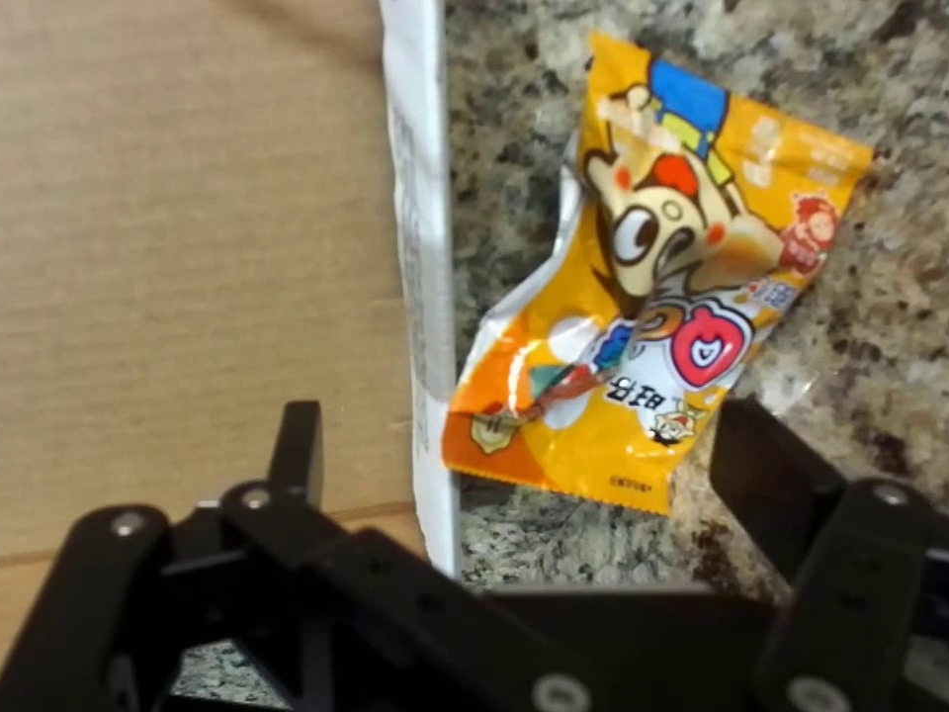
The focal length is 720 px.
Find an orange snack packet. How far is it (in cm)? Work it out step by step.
Position in the image: (639, 297)
Endpoints: (578, 496), (733, 94)
Size in the image = sqrt((733 - 578)^2 + (496 - 94)^2) = 431 px
Actual size: about 10.9 cm
Depth = focal length * actual size / size in the image = 720 * 10.9 / 431 = 18.2 cm
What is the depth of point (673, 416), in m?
0.198
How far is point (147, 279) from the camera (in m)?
0.183
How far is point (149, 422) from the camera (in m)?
0.209
